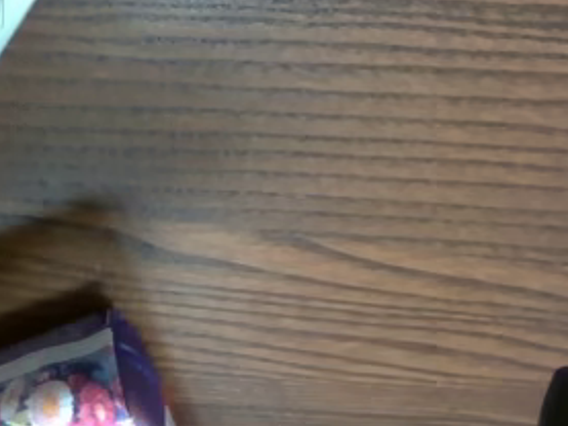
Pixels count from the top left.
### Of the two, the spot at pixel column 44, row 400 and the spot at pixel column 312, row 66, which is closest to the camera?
The spot at pixel column 44, row 400

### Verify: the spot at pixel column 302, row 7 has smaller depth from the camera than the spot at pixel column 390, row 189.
Yes

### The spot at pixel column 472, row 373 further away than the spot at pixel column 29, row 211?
Yes

